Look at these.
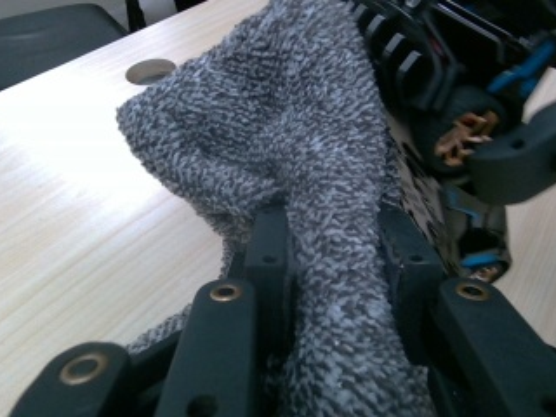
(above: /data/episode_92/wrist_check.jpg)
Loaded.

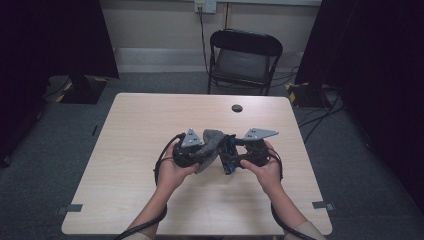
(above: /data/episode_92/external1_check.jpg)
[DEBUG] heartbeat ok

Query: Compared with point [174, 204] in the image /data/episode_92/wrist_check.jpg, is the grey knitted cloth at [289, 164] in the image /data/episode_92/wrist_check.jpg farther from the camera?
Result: No.
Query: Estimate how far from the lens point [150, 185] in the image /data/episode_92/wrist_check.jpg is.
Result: Approximately 10.9 in.
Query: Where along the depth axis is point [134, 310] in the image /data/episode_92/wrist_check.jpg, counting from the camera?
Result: Approximately 8.4 in.
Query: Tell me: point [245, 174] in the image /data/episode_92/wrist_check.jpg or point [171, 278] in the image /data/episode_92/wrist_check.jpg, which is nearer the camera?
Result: Point [245, 174] in the image /data/episode_92/wrist_check.jpg.
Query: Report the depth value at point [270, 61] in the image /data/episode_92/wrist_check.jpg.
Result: Approximately 3.8 in.
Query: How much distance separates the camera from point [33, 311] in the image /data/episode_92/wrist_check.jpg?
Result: Approximately 8.5 in.
